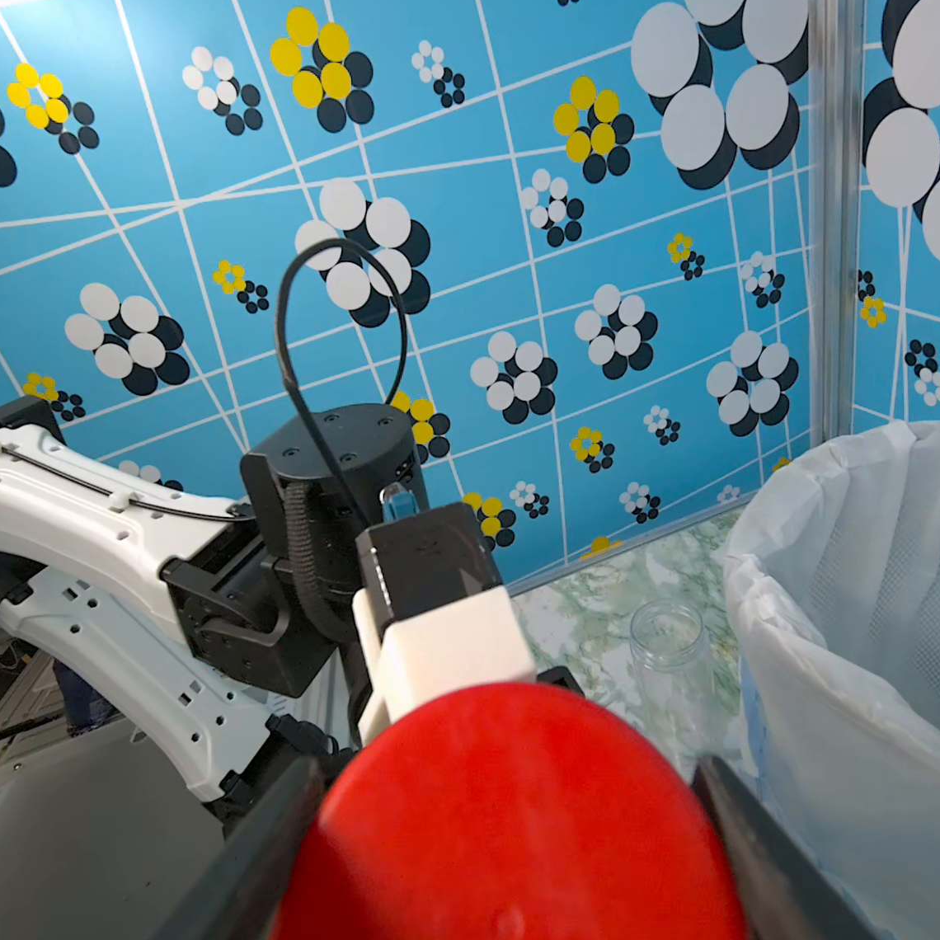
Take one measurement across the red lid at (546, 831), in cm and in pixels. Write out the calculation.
Physical size: about 5.6 cm
Edges: (309, 831), (714, 831)
Apparent size = 714 - 309 = 405 px
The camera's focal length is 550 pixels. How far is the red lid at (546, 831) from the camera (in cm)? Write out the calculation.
Distance from the camera = focal length * physical size / apparent size = 550 * 5.6 / 405 = 7.6 cm
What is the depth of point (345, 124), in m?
0.539
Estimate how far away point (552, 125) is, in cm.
57.5
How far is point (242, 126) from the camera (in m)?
0.523
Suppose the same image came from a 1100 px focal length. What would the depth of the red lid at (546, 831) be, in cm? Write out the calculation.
Distance from the camera = focal length * physical size / apparent size = 1100 * 5.6 / 405 = 15.2 cm
